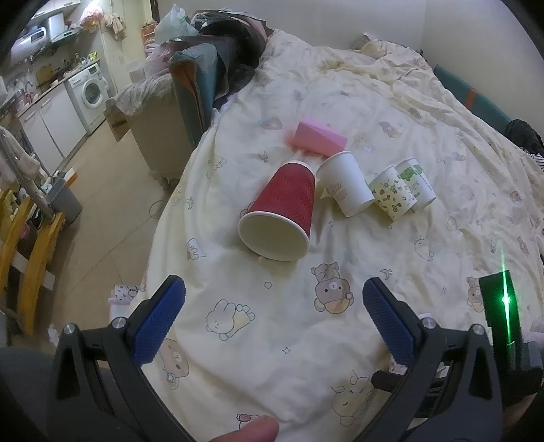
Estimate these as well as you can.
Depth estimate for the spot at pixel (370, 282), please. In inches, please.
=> 3.9 in
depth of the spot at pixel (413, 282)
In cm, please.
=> 24.4 cm
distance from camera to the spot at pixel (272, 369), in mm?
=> 168 mm
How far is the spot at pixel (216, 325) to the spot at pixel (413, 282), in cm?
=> 26.9 cm
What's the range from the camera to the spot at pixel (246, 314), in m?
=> 0.215 m
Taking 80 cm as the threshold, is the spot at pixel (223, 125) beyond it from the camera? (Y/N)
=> N
